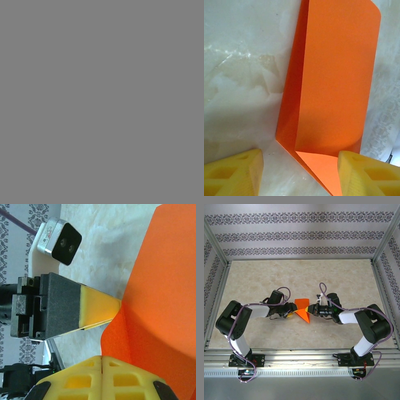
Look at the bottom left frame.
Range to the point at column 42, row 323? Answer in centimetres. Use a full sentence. The distance from the camera to the point at column 42, row 323 is 15.5 cm.
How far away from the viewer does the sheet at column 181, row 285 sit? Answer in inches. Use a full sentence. Seen from the camera, the sheet at column 181, row 285 lies at a depth of 4.5 in.
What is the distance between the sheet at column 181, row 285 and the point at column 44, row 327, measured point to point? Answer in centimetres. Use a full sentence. As the crow flies, the sheet at column 181, row 285 to the point at column 44, row 327 is 12.3 cm.
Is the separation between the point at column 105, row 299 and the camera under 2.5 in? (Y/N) N
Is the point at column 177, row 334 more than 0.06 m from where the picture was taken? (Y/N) Y
